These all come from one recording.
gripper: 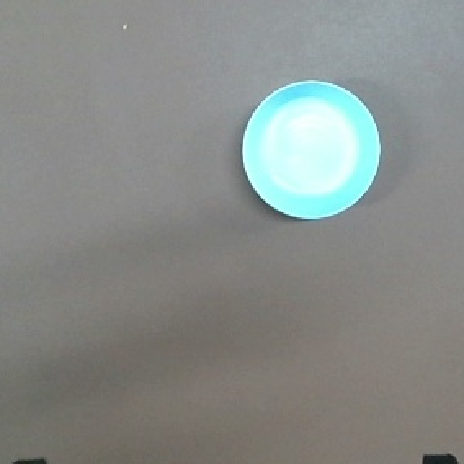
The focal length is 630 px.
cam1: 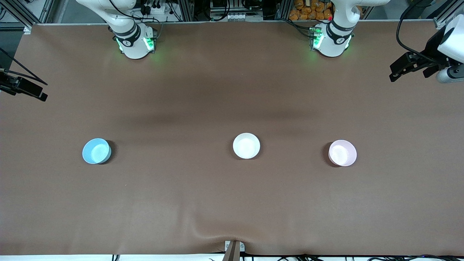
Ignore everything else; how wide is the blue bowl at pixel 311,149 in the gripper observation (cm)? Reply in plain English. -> I'd estimate 12.5 centimeters.
